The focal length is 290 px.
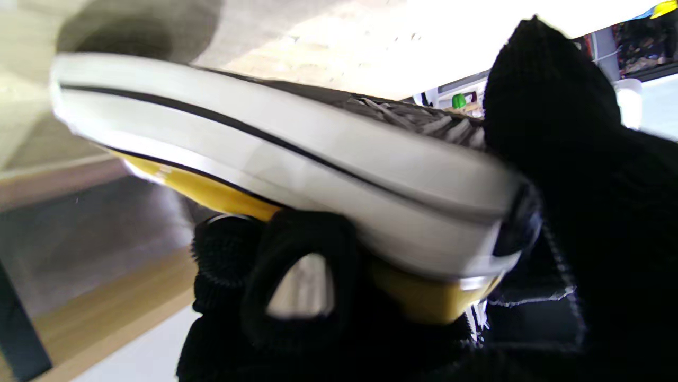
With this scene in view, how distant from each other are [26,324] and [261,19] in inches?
9.17

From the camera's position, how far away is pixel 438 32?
292 millimetres

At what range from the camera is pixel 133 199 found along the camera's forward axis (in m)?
0.445

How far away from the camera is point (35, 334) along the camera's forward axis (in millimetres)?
177

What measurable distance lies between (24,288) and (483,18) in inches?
24.09

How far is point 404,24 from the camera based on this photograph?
0.774 ft

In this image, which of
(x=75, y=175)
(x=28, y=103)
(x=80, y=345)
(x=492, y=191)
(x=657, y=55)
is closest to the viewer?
(x=492, y=191)

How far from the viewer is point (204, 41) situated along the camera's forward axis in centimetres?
16.0

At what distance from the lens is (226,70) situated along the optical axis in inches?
8.38

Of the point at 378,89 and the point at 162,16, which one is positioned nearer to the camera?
the point at 162,16

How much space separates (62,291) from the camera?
373mm

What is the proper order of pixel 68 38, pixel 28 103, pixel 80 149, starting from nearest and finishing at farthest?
1. pixel 68 38
2. pixel 28 103
3. pixel 80 149

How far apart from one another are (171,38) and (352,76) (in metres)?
0.248

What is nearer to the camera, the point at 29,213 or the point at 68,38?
the point at 68,38

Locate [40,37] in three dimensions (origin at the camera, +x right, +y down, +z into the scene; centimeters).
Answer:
(-12.2, -6.0, 11.3)

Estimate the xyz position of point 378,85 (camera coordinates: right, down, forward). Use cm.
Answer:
(5.4, -16.7, 47.1)

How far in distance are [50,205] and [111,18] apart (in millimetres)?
399

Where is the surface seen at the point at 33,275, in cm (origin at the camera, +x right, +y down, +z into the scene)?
(-39.1, 10.9, 35.4)

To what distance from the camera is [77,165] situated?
1.261ft

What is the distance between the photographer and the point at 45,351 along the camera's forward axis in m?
0.179

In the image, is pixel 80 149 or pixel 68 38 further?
pixel 80 149

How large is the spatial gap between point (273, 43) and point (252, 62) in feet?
0.099

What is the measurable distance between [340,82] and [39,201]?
0.417 meters
